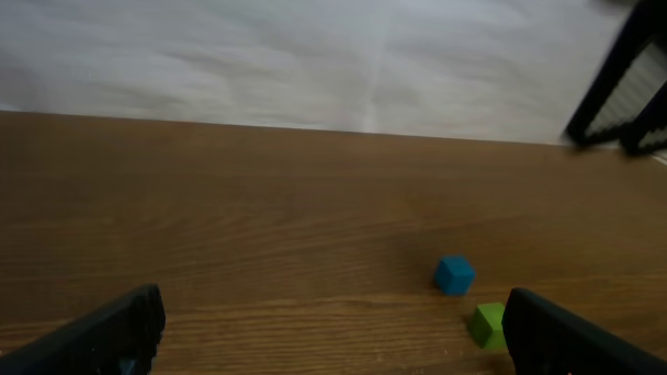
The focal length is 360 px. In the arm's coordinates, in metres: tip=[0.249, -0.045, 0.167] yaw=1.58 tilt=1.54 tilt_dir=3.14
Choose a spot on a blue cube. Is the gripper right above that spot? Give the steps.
Blue cube: pixel (454, 274)
Spot straight below the gripper: below the image
Error right in the image ≈ 0.136 m
Error up in the image ≈ 0.196 m
Image right, in the arm's axes = (cos(yaw), sin(yaw)) = (cos(1.58), sin(1.58)) = (-0.009, 1.000)
Image up, in the arm's axes = (-sin(yaw), cos(yaw)) = (-1.000, -0.009)
Move = error right × image right + error up × image up = 0.136 × (-0.009, 1.000) + 0.196 × (-1.000, -0.009) = (-0.197, 0.134) m
New position = tip + move = (0.249, -0.045) + (-0.197, 0.134) = (0.052, 0.089) m
Length of the move = √((-0.197)² + 0.134²) = 0.238 m
Lined up (within 0.02 m)? 0.238 ≥ 0.02, so no
